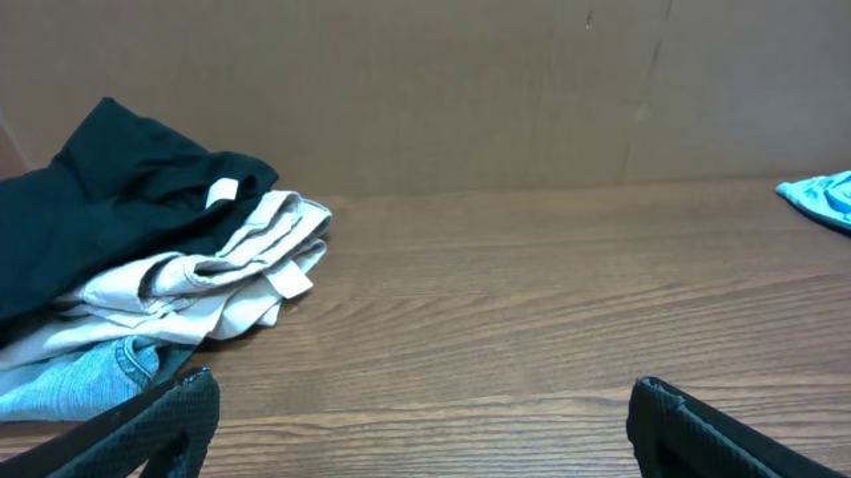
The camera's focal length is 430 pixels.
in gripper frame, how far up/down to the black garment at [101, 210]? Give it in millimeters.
It's 54mm down in the gripper's frame.

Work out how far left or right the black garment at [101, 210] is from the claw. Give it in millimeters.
It's 254mm left.

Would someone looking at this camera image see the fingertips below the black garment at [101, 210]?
Yes.

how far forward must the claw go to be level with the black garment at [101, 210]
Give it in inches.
9.4in in the pointing direction.

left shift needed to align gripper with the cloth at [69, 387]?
yes

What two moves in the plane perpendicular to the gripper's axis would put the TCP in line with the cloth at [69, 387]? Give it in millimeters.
Shift 226mm left and 131mm down.

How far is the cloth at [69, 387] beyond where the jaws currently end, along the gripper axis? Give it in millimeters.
131mm along the approach axis.

